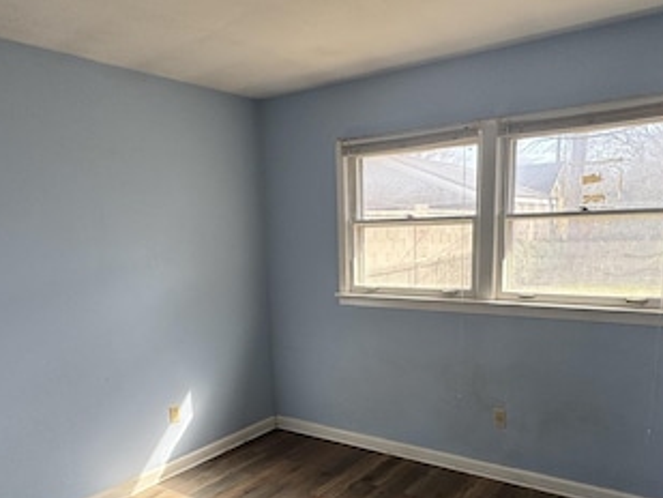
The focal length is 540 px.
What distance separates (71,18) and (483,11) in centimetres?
171

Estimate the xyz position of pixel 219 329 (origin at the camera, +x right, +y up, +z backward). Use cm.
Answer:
(-75, -57, -354)

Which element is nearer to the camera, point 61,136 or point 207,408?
point 61,136

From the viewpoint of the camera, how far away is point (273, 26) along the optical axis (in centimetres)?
258

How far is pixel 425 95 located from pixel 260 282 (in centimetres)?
164

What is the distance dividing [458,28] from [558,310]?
1.45m

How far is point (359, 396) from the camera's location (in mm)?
3548

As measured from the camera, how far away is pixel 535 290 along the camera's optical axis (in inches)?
116

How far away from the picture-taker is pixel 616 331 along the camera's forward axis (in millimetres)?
2669

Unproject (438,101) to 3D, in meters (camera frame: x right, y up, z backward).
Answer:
(0.59, 0.77, -3.22)

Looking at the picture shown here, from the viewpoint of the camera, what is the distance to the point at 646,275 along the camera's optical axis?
8.65 feet

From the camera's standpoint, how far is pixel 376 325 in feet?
11.4

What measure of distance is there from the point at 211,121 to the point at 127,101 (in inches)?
24.0

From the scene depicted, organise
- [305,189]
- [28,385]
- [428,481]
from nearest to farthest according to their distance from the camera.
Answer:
[28,385]
[428,481]
[305,189]

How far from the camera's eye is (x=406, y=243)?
3.42 meters

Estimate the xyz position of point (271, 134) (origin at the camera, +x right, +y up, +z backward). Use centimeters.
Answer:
(-42, 73, -387)

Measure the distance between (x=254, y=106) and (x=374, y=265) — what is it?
1.37 meters

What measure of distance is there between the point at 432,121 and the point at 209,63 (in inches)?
49.6

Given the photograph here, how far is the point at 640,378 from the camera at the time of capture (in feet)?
8.55

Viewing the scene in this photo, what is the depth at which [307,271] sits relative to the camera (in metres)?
3.77

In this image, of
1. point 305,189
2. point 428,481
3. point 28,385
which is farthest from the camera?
point 305,189

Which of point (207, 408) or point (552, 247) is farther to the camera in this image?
point (207, 408)

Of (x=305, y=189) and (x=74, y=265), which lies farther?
(x=305, y=189)
